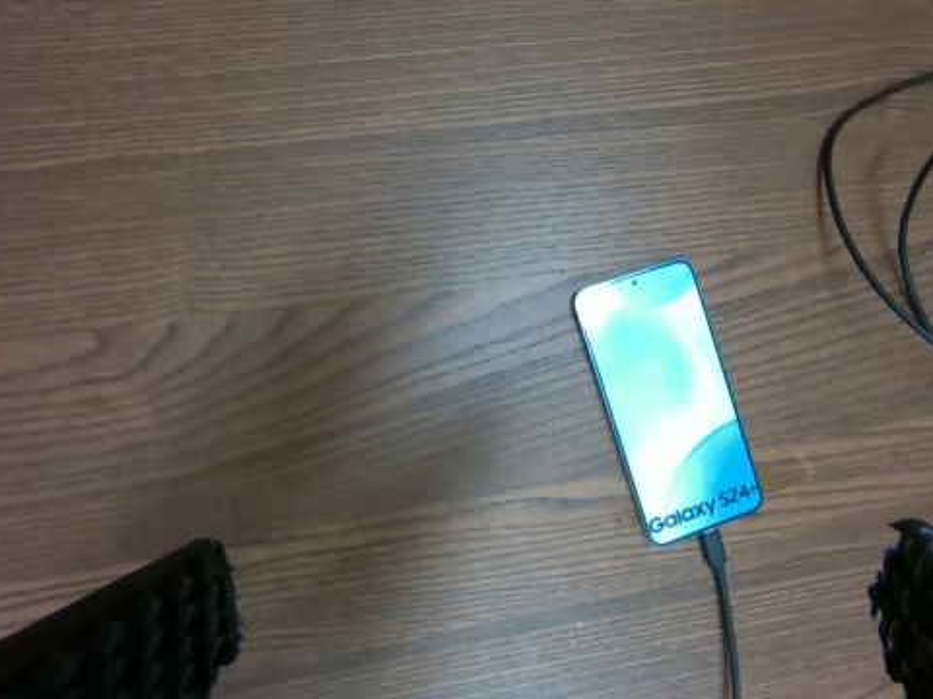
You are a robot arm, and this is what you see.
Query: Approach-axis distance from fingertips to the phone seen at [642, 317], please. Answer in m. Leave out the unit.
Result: 0.269
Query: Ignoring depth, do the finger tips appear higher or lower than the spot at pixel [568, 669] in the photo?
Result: higher
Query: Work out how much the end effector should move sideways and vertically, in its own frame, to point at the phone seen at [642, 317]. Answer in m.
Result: right 0.061 and down 0.073
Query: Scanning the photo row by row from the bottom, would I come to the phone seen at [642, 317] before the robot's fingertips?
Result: no
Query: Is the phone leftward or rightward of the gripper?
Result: right
